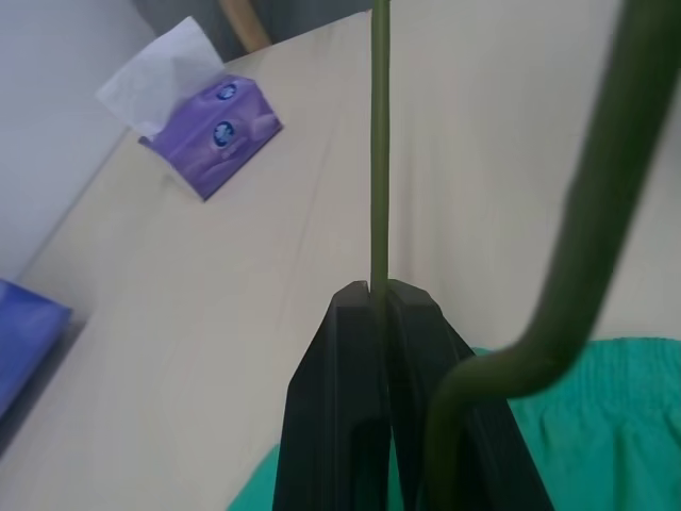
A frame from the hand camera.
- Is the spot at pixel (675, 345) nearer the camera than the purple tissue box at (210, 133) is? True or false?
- True
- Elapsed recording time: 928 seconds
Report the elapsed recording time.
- The elapsed recording time is 928 seconds.
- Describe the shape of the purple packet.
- The purple packet is roughly rectangular.
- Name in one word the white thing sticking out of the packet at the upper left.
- Tissue
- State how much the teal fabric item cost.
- The photo can't show what the teal fabric item cost.
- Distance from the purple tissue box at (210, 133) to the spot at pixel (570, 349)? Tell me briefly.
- Close to 38.7 cm.
